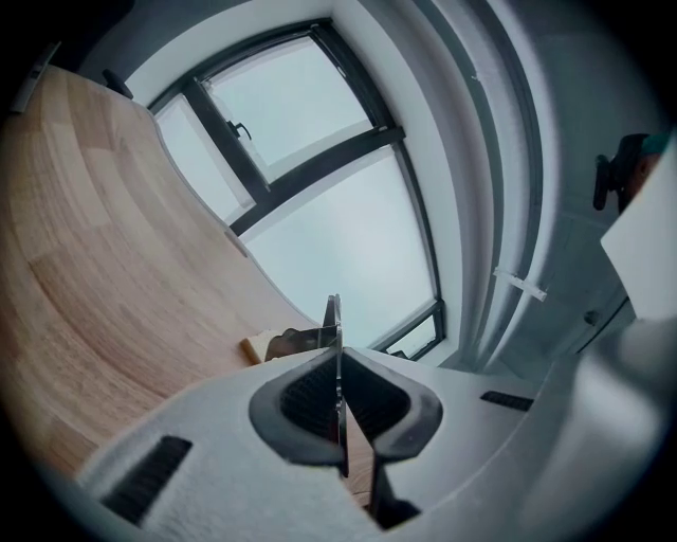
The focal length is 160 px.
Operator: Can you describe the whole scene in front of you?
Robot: I see a tilted fisheye view of a wood-grain surface beside a large dark-framed window set in a pale wall. My pale gripper with black jaws fills the bottom, and a thin, shiny, dark-edged piece stands up at the jaws with a small yellowish item just beyond it. On the right are a dim grey area and a white sheet-like shape near the edge.
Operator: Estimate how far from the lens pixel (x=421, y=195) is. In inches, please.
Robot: 40.1 inches.
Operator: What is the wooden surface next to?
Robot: The wooden surface is next to the window.
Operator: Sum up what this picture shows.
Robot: It shows a gripper with black jaws at a wooden surface near a dark-framed window, with a thin shiny object at the jaws.
